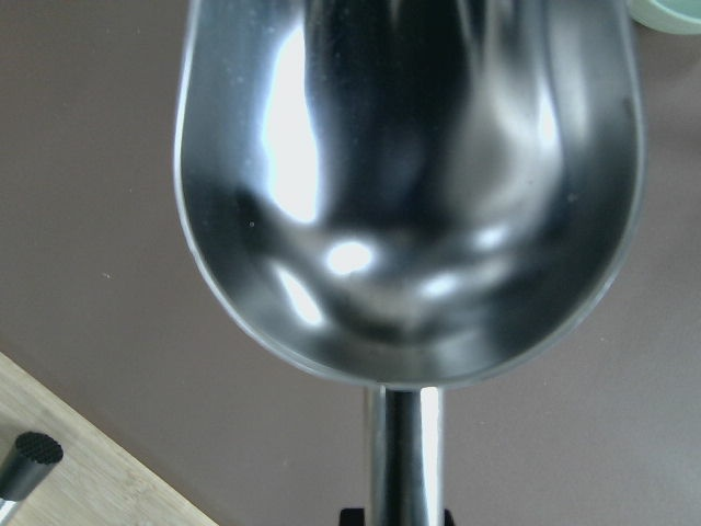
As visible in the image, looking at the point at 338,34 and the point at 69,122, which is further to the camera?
the point at 69,122

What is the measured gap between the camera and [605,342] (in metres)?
0.371

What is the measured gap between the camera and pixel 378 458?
0.127 metres

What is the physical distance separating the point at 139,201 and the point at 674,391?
1.370 ft

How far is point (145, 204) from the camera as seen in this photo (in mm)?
374

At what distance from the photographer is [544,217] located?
13.8cm

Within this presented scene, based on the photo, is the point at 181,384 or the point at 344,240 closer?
the point at 344,240

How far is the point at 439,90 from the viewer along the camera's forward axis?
0.449 ft

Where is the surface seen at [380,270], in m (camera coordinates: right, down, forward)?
(0.008, 0.002, 0.139)

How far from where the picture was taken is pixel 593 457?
0.369 metres

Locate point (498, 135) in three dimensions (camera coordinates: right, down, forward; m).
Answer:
(0.040, -0.034, 0.137)

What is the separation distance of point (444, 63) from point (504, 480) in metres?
0.328

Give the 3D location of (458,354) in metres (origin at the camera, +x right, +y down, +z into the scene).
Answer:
(0.028, 0.024, 0.133)

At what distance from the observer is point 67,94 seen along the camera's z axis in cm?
37.7

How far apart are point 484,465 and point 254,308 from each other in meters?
0.298

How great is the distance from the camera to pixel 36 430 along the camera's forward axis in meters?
0.354

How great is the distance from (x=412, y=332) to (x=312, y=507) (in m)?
0.287

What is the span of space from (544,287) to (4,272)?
0.389m

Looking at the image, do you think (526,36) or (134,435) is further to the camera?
(134,435)

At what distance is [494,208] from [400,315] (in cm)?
3.9

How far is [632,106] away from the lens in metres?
0.137
